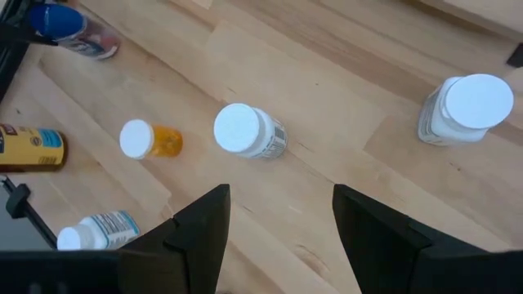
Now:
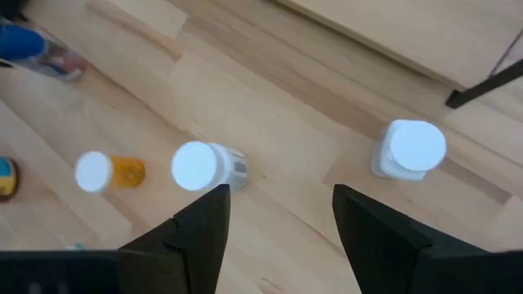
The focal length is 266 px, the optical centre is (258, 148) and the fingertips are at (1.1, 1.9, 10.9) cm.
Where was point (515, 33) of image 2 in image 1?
out of view
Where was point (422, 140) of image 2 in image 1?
[485, 95]
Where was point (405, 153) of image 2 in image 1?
[463, 109]
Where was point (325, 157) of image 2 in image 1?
[366, 123]
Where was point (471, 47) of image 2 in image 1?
out of view
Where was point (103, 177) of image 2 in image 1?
[145, 144]
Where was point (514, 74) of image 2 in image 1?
out of view
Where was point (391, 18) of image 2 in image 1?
out of view
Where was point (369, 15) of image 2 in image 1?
out of view
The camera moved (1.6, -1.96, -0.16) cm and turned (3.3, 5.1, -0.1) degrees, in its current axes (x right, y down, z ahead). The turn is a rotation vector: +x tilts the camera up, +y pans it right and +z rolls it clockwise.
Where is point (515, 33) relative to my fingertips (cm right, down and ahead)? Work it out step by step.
Same point in image 1: out of view, so can't triangulate
Depth ≈ 22.5 cm
Right of the camera ≈ 21.9 cm
Down from the camera ≈ -9.8 cm
Offset = (right, down, depth) - fingertips = (21.9, -9.8, 22.5) - (1.1, 1.9, 10.9) = (20.8, -11.7, 11.6) cm
If I closed now, would that point be between the fingertips? no
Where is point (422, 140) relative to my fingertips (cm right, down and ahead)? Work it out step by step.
Same point in image 1: (485, 95)
Lens distortion: small
Without the rotation = (485, 95) rotated by (-3.3, -5.1, 0.1) degrees = (445, 114)
Disparity in y = 114 - 140 = -26 px
Pixels from centre = 114 - 148 = -34 px
Depth = (focal length * move down - pixels from centre * move ahead) / disparity = (266 * (-1.96) - (-34) * (-0.16)) / (-26) = (-521.36 - 5.44) / (-26) = -526.8 / (-26) = 20.3 cm
Right of the camera = (x - centre x) * depth / focal length = (422 - 258) * 20.3 / 266 = 12.5 cm
Down from the camera = (y - centre y) * depth / focal length = (140 - 148) * 20.3 / 266 = -0.6 cm
Offset = (right, down, depth) - fingertips = (12.5, -0.6, 20.3) - (1.1, 1.9, 10.9) = (11.4, -2.5, 9.4) cm
If I closed now, would that point be between the fingertips? no
